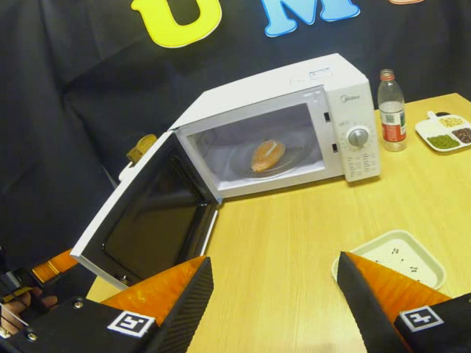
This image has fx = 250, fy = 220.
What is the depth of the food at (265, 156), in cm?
66.0
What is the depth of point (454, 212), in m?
0.36
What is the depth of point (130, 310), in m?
0.07
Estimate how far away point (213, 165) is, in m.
0.62
